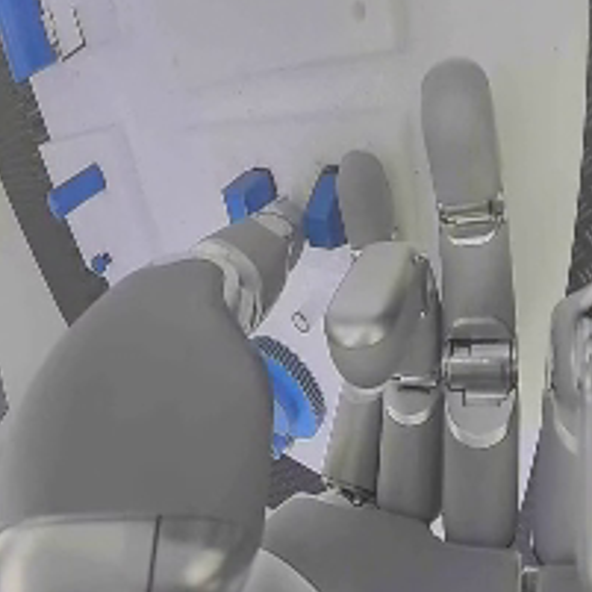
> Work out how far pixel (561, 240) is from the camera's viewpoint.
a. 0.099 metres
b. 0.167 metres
a
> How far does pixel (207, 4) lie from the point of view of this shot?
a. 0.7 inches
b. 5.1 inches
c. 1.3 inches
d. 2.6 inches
b
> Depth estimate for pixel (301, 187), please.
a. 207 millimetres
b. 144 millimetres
b
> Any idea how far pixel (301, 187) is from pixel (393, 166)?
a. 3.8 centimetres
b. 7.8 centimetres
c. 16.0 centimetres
a
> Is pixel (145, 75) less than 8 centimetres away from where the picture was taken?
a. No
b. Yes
a
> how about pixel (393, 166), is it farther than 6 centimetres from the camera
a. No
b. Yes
b
